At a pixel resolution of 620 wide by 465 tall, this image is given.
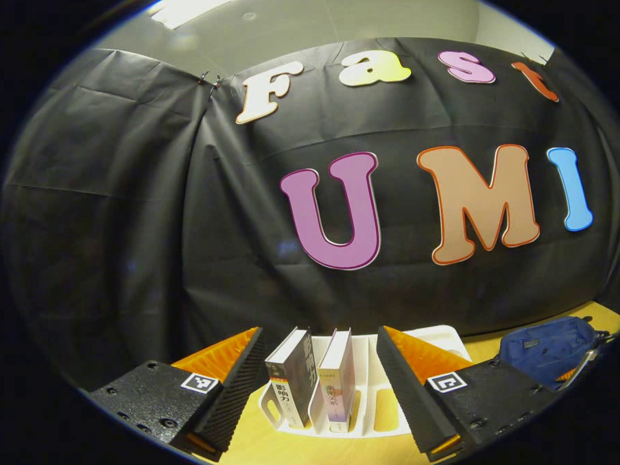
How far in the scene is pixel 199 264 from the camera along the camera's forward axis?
61.1 cm

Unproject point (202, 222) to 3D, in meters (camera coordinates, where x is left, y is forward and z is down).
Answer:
(0.342, 0.639, -0.035)

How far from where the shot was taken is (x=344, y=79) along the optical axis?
1.791 feet

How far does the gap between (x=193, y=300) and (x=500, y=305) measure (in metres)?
0.896

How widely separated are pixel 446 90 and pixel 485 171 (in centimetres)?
28.8

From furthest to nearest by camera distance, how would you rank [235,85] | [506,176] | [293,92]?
[235,85]
[293,92]
[506,176]

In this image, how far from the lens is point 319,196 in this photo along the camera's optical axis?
57.5 cm

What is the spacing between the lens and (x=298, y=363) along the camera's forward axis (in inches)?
11.21

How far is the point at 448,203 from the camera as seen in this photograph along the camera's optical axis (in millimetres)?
423

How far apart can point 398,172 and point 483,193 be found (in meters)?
0.222

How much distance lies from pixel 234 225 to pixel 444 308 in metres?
0.673

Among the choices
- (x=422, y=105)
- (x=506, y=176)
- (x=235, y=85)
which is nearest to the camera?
(x=506, y=176)

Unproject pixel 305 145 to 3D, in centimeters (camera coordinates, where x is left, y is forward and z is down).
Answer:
(1.6, 60.7, -29.2)

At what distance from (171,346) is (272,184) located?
0.657 m

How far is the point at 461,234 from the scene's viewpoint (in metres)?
0.422

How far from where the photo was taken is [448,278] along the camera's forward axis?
449 millimetres

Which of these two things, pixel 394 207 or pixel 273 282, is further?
pixel 273 282

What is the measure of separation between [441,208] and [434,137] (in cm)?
20.6

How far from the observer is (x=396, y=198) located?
484 mm

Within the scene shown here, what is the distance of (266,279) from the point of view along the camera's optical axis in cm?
67.0

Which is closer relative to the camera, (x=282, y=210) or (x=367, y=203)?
(x=367, y=203)

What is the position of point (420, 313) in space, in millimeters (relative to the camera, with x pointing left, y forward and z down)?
(-288, 488, 242)

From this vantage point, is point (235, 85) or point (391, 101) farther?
point (235, 85)
